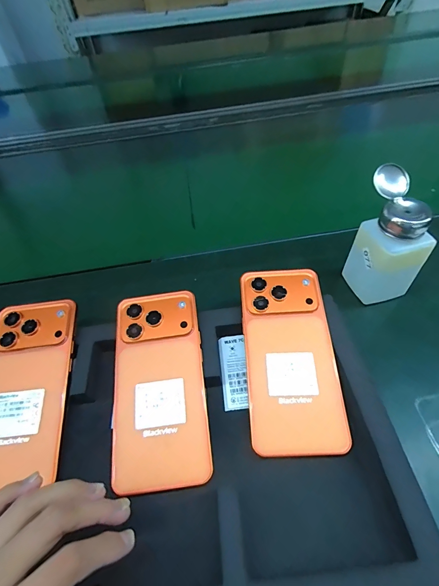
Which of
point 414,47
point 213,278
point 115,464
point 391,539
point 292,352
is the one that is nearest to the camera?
point 391,539

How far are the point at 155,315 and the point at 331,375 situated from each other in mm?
164

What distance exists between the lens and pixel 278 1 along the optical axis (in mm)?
1756

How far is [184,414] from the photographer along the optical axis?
24.4 cm

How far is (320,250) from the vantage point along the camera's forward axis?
1.212ft

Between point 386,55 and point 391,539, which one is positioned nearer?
point 391,539

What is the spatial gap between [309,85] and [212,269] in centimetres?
203.6

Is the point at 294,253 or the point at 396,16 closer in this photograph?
the point at 294,253

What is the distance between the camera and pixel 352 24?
1805 millimetres

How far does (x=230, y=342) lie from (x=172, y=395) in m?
0.078

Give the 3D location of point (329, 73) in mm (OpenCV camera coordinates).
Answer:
(677, -1355, 1873)

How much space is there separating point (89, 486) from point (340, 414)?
0.603 feet

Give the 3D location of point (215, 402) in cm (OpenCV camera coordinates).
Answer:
(-0.4, 9.6, 26.6)

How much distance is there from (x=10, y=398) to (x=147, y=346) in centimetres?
12.1

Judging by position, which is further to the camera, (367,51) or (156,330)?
(367,51)

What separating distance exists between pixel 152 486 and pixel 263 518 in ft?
0.268

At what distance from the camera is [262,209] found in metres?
0.923

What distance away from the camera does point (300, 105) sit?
2.288 feet

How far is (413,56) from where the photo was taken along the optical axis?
134.8 cm

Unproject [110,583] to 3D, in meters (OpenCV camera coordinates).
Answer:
(-0.069, 0.182, 0.191)

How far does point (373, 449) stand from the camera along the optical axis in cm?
22.1

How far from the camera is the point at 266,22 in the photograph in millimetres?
1842

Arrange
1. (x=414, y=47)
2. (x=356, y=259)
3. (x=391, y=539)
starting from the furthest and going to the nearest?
1. (x=414, y=47)
2. (x=356, y=259)
3. (x=391, y=539)
